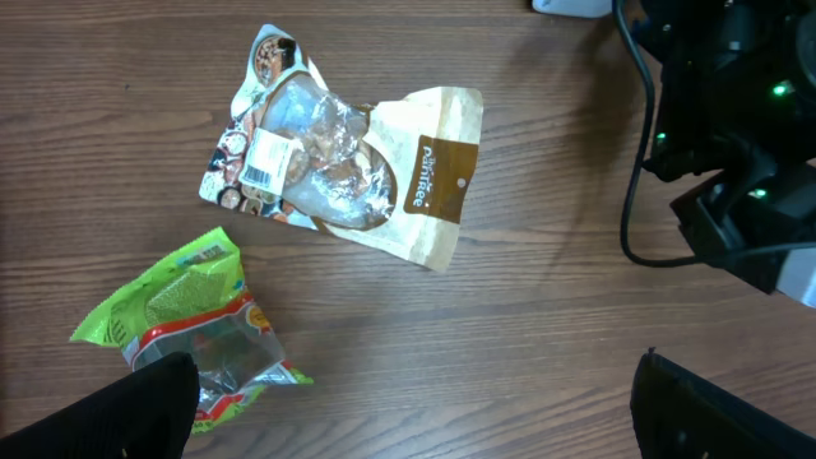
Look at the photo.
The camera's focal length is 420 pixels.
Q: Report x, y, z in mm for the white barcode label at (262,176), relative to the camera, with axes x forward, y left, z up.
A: [345, 123, 45]
